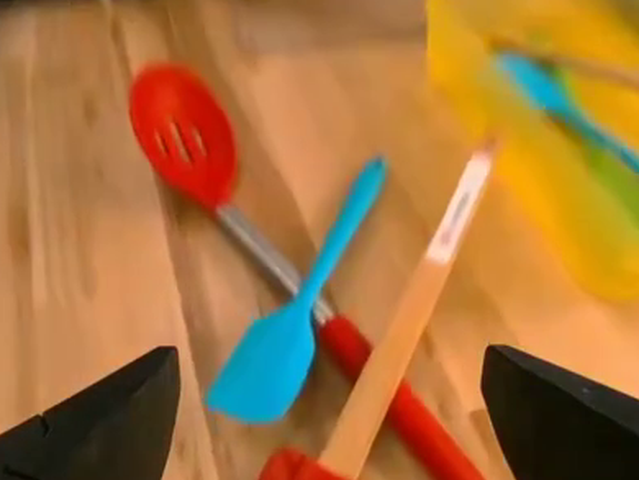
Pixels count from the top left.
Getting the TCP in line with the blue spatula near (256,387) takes 1 inch left and 3 inches down.
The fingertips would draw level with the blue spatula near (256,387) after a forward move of 5 inches.
